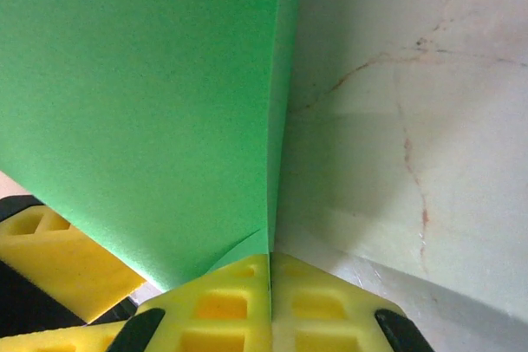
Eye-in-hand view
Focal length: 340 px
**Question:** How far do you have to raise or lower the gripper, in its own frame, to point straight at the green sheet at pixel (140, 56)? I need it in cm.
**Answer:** up 5.5

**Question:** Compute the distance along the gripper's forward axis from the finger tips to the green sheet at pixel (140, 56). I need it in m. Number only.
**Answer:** 0.018

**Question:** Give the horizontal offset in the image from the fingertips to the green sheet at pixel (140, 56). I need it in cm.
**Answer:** left 3.3

